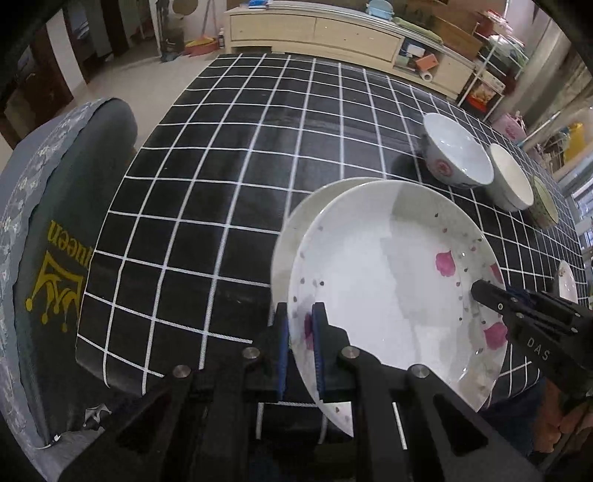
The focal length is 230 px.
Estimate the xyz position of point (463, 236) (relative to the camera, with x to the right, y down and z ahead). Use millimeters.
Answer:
(140, -11, 159)

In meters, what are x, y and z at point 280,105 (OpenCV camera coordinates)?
(-0.027, -0.199, 0.269)

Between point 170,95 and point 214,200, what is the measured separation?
1238mm

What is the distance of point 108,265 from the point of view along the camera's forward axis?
0.555 ft

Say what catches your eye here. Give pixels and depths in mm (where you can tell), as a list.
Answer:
- plain plate (296, 222)
- checked counter (230, 148): 231 mm

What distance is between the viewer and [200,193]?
0.680 ft

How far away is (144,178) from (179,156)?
4.9 cm

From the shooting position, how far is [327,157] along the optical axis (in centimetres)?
23.9

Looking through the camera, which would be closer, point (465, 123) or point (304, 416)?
point (304, 416)

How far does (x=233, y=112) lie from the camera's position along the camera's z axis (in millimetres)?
257

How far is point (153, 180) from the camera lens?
208 millimetres

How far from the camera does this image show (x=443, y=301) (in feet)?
0.52

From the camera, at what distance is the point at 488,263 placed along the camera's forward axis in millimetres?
145

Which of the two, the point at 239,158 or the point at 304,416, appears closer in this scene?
the point at 304,416

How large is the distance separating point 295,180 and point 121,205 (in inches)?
7.83

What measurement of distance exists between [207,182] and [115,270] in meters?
0.13

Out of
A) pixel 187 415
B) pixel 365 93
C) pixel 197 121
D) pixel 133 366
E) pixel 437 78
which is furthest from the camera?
pixel 437 78

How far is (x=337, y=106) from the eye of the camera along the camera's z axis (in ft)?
0.92
